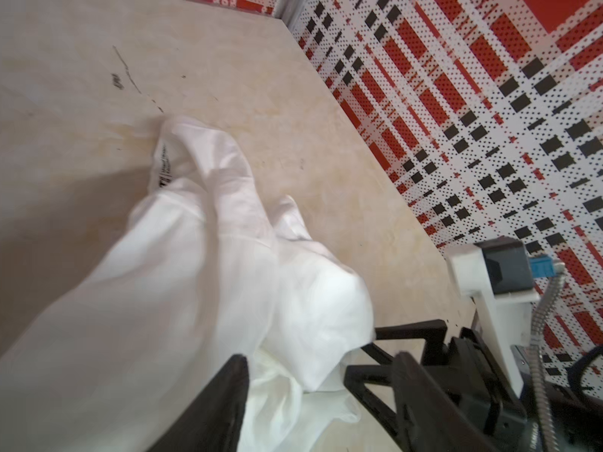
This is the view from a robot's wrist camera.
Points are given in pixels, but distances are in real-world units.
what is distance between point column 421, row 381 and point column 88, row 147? 31.9 centimeters
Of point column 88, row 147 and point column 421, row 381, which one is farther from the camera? point column 88, row 147
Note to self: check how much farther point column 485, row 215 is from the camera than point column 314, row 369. 31.0 centimeters
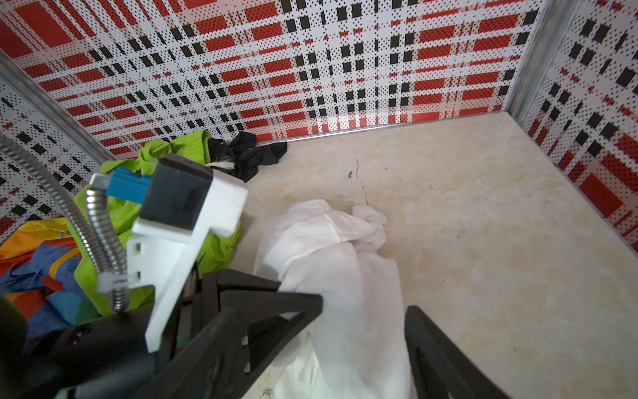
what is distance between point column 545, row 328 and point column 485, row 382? 32.4 centimeters
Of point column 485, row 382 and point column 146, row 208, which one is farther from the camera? point column 146, row 208
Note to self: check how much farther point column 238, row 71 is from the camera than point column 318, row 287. 37.6 centimeters
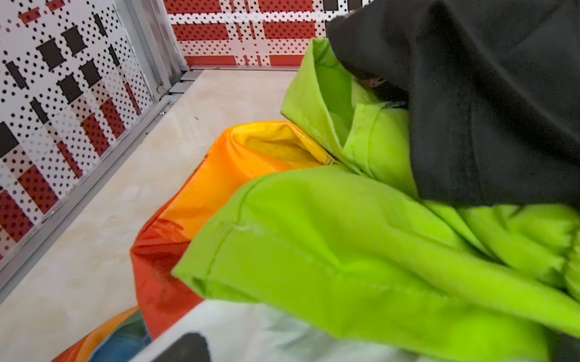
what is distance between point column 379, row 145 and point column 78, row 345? 16.6 centimeters
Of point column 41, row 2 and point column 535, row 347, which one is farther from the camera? point column 41, row 2
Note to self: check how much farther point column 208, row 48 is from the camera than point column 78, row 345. 31.9 centimeters
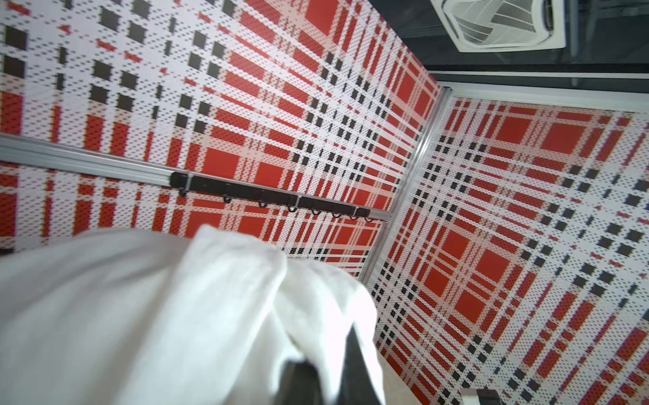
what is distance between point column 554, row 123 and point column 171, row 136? 95.6 centimeters
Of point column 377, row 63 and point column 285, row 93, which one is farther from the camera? point column 377, row 63
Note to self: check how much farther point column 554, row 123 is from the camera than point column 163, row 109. 21.8 centimeters
